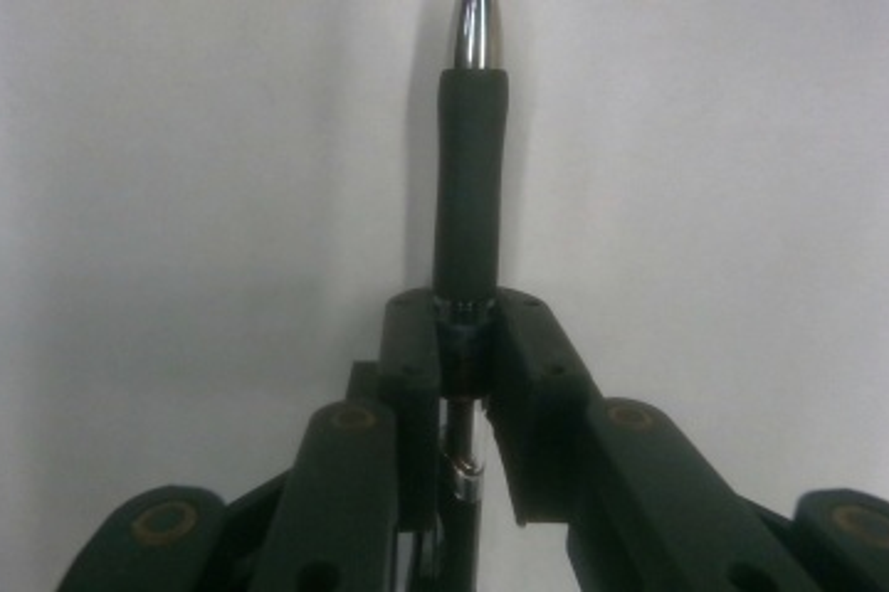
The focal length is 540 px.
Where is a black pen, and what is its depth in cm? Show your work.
Pixel: (467, 186)
Edge pixels: (432, 292), (494, 296)
Size in pixels = √((494 - 432)² + (296 - 292)²) = 62 px
Physical size ≈ 1.0 cm
Depth = focal length × physical size / size in pixels = 540 × 1.0 / 62 = 8.7 cm
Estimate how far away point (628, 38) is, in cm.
10.5
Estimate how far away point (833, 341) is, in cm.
12.8
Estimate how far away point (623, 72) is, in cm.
10.7
